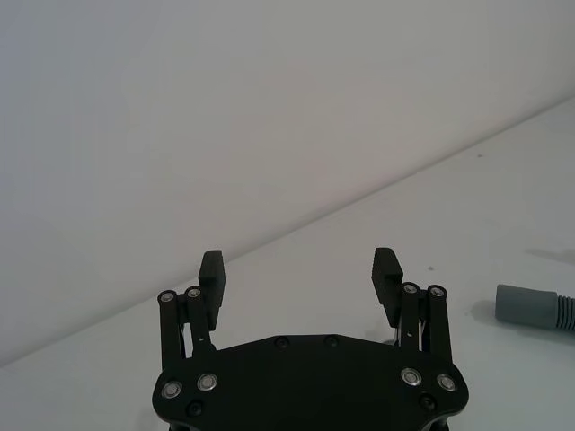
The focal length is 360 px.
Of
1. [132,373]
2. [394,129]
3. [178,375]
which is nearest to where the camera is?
[178,375]

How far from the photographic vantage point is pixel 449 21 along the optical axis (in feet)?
1.395

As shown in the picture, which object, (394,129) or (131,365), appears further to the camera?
(394,129)

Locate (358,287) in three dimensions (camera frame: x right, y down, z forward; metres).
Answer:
(0.059, 0.066, 0.301)

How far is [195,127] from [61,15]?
127 mm

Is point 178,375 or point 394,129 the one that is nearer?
point 178,375

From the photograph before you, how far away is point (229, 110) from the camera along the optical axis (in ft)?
1.126

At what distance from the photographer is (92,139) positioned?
0.293 m

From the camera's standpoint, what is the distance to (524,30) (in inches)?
19.09

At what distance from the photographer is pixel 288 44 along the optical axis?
1.145 feet

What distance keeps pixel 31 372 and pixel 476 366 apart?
0.329 meters

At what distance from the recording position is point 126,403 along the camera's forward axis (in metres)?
0.243

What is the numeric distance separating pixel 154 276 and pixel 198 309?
0.255 metres

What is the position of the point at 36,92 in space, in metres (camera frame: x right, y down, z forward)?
(-0.189, -0.088, 0.262)

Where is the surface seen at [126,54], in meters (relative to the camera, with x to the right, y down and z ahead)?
(-0.131, -0.126, 0.283)

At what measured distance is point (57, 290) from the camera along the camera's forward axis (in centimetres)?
31.8

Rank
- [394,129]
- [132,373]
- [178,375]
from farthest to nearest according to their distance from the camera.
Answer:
[394,129]
[132,373]
[178,375]

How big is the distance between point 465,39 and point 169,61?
37.0 centimetres

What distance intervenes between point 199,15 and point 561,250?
379 millimetres

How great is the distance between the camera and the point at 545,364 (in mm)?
218

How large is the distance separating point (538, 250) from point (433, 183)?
16.3 cm

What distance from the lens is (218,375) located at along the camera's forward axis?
90mm

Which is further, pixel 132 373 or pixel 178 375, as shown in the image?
pixel 132 373
